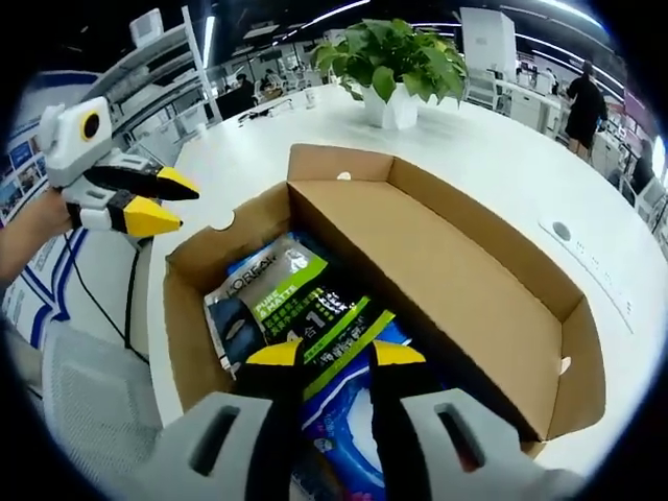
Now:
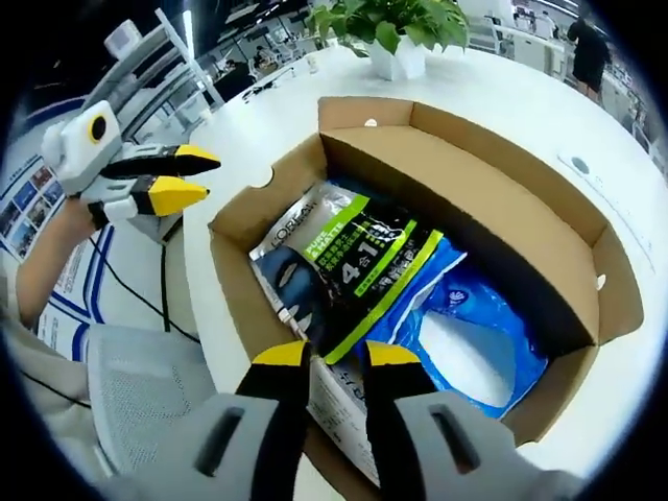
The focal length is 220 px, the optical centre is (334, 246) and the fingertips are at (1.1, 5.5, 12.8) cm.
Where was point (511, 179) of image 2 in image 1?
[485, 251]
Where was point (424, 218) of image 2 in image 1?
[378, 296]
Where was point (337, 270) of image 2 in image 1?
[282, 336]
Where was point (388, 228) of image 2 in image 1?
[340, 300]
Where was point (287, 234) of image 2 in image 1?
[243, 285]
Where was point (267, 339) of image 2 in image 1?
[205, 387]
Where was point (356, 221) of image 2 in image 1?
[309, 286]
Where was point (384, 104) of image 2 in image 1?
[361, 158]
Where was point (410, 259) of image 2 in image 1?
[356, 337]
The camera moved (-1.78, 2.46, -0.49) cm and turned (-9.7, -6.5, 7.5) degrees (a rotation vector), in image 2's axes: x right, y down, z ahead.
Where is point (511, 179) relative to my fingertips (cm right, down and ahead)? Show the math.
Match in image 1: (485, 251)
Lens distortion: too large to triangulate
Depth ≈ 17.6 cm
Right of the camera ≈ 19.6 cm
Down from the camera ≈ -7.5 cm
From the fingertips = (right, down, depth) - fingertips = (19.6, -7.5, 17.6) - (1.1, 5.5, 12.8) = (18.5, -13.0, 4.8) cm
Would closing now pinch that exact spot? no
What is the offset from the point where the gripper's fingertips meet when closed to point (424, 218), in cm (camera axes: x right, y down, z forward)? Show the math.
Match in image 1: (378, 296)
Lens distortion: too large to triangulate
Depth ≈ 15.2 cm
Right of the camera ≈ 6.6 cm
Down from the camera ≈ -2.1 cm
From the fingertips = (right, down, depth) - fingertips = (6.6, -2.1, 15.2) - (1.1, 5.5, 12.8) = (5.5, -7.6, 2.4) cm
Would closing now pinch that exact spot? no
